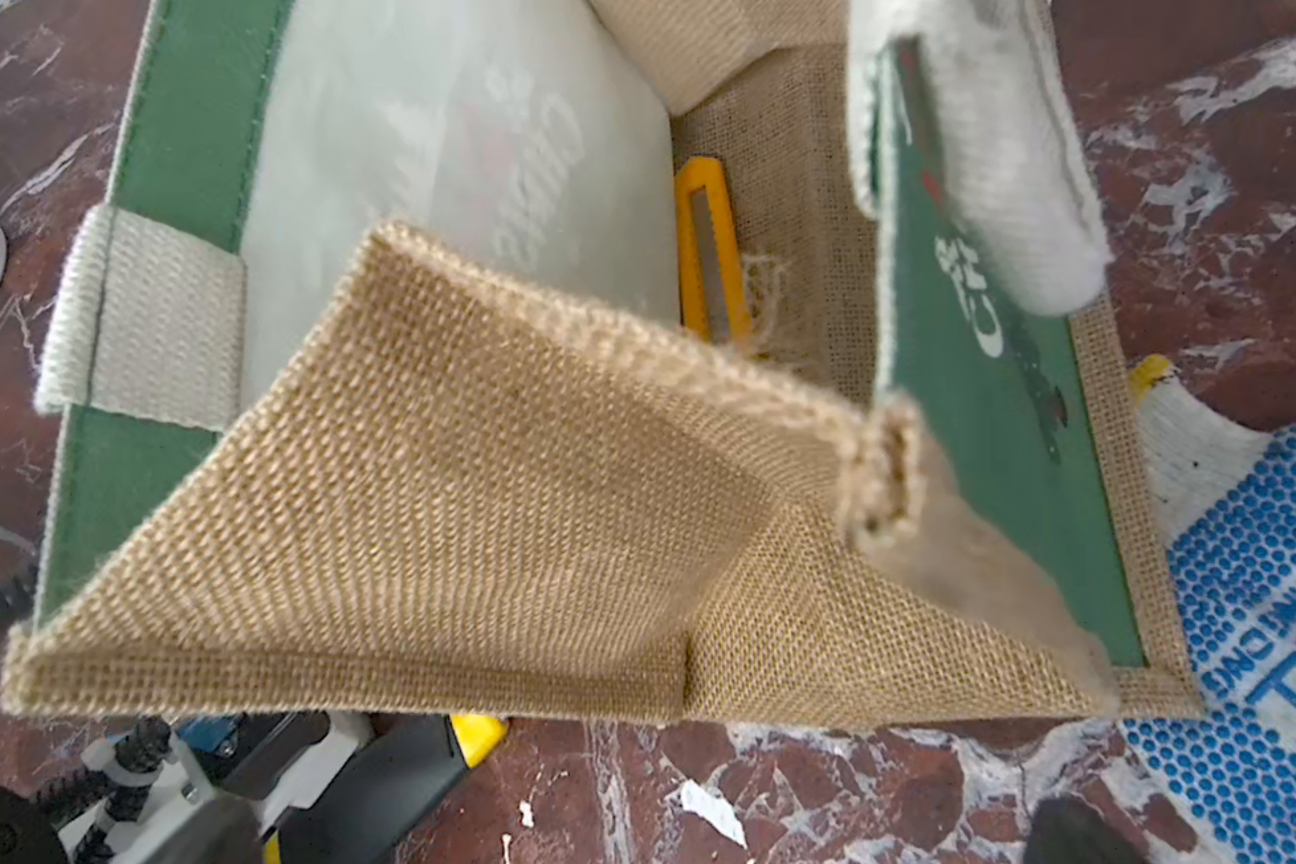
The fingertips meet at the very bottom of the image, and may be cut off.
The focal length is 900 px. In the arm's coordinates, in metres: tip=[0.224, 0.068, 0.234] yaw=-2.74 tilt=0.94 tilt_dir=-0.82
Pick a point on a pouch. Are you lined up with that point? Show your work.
Pouch: at (493, 490)
Spot straight below the gripper: (941, 771)
Error right in the image ≈ -0.051 m
Error up in the image ≈ 0.049 m
Image right, in the arm's axes = (cos(yaw), sin(yaw)) = (cos(-2.74), sin(-2.74)) = (-0.920, -0.391)
Image up, in the arm's axes = (-sin(yaw), cos(yaw)) = (0.391, -0.920)
Move = error right × image right + error up × image up = -0.051 × (-0.920, -0.391) + 0.049 × (0.391, -0.920) = (0.066, -0.025) m
Goal = tip + move = (0.224, 0.068) + (0.066, -0.025) = (0.290, 0.043) m
Length of the move = √(0.066² + (-0.025)²) = 0.071 m
Lined up (within 0.02 m)? 0.071 ≥ 0.02, so no
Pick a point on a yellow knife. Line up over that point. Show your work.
Yellow knife: at (709, 269)
Spot straight below the gripper: (941, 771)
Error right in the image ≈ -0.069 m
Error up in the image ≈ 0.173 m
Image right, in the arm's axes = (cos(yaw), sin(yaw)) = (cos(-2.74), sin(-2.74)) = (-0.920, -0.391)
Image up, in the arm's axes = (-sin(yaw), cos(yaw)) = (0.391, -0.920)
Move = error right × image right + error up × image up = -0.069 × (-0.920, -0.391) + 0.173 × (0.391, -0.920) = (0.131, -0.132) m
Goal = tip + move = (0.224, 0.068) + (0.131, -0.132) = (0.355, -0.064) m
Length of the move = √(0.131² + (-0.132)²) = 0.186 m
Lined up before the move (within 0.02 m)? 0.186 ≥ 0.02, so no
